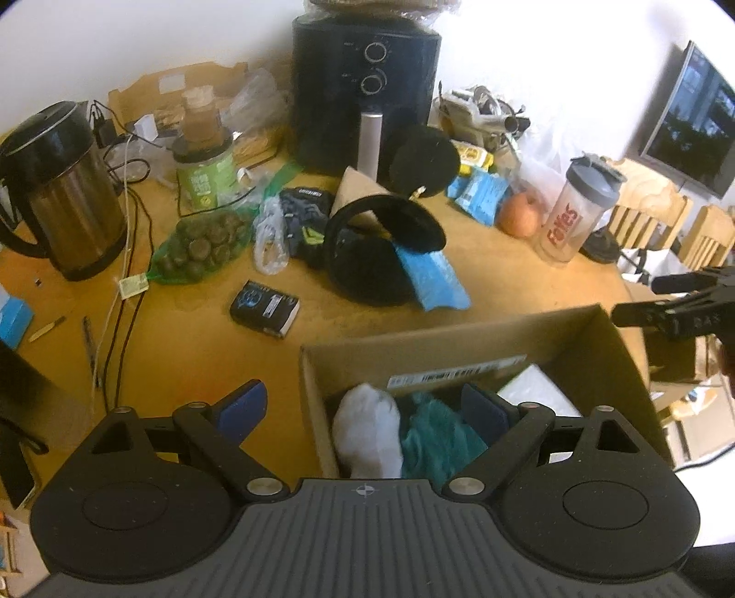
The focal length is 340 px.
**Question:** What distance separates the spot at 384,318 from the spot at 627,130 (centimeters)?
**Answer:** Close to 124.0 centimeters.

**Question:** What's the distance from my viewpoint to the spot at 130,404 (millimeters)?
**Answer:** That's 317 millimeters.

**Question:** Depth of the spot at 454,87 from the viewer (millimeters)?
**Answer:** 780 millimeters or so.

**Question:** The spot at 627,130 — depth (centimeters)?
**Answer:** I'd estimate 85.4 centimeters.

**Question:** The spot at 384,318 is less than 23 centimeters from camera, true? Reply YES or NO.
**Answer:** NO.

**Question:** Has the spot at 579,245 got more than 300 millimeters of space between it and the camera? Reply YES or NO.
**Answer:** YES.

